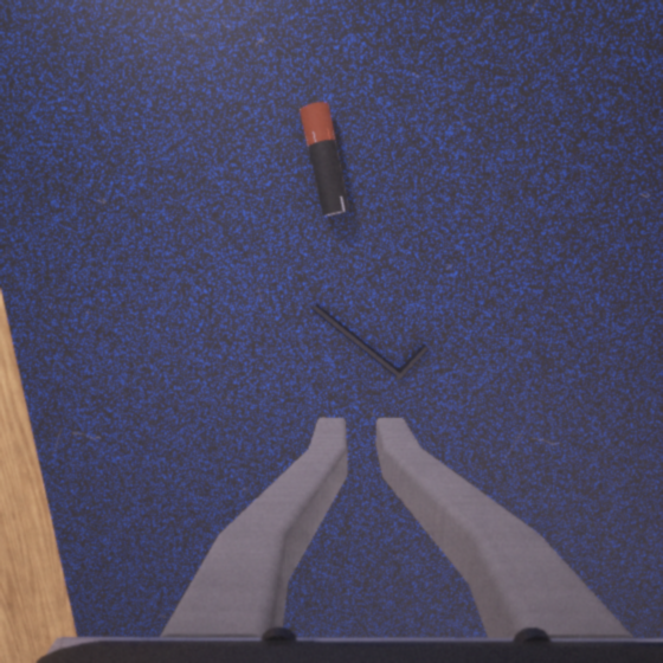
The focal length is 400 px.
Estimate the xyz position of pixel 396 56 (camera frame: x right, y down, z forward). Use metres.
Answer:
(0.040, -0.171, 0.250)

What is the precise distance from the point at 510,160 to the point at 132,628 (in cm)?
50.8

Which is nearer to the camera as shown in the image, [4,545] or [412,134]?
[412,134]

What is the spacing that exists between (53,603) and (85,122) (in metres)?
1.750

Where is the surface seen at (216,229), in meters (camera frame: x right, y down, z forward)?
(-0.081, -0.072, 0.281)

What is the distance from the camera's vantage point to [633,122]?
25.5cm

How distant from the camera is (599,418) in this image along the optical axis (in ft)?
1.006

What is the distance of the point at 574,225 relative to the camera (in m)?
0.272

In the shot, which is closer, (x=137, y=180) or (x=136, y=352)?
(x=137, y=180)

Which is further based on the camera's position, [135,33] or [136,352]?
[136,352]

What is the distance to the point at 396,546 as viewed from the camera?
0.343 meters

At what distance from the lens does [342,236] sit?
27.9 cm

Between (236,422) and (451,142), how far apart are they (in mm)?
254

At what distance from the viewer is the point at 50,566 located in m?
1.351

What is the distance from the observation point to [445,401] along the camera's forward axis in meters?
0.308

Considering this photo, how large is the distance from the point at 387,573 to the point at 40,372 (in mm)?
331

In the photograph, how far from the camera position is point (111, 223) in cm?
28.3

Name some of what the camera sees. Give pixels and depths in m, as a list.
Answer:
- battery (324, 158): 0.250 m
- hex key (368, 348): 0.294 m
